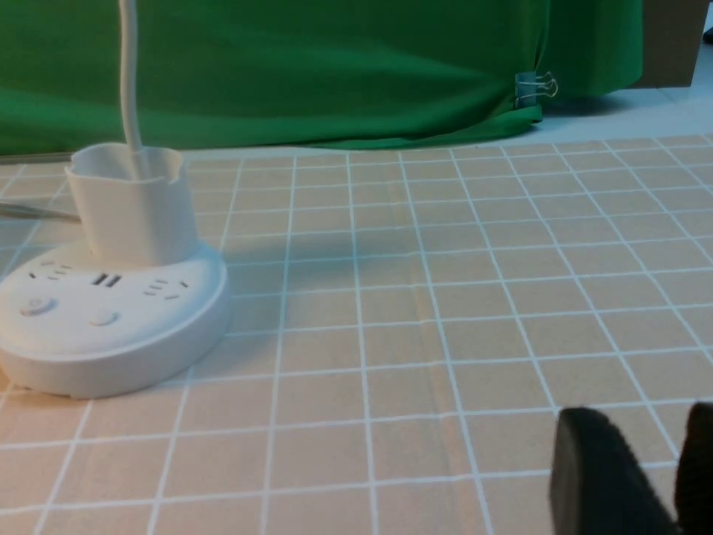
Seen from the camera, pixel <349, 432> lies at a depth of 32.4 centimeters.
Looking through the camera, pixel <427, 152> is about 60.1 centimeters away.
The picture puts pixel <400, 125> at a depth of 62.3 centimeters.
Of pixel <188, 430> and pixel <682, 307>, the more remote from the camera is pixel <682, 307>.
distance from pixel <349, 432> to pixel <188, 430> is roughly 7.8 centimeters
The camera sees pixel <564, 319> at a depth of 39.0 centimeters.
